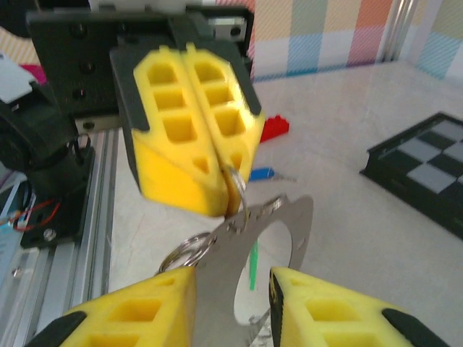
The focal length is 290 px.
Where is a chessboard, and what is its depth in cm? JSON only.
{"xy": [417, 164], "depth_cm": 36.5}
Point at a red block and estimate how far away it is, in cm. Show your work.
Location: (277, 126)
Opposite edges: (269, 117), (276, 136)
Apparent size = sqrt((276 - 269)^2 + (136 - 117)^2) = 20 px
Actual size: about 3.4 cm
Distance from the camera = focal length * actual size / apparent size = 290 * 3.4 / 20 = 49.3 cm
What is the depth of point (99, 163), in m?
0.465
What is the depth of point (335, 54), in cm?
73.7
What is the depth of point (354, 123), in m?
0.516
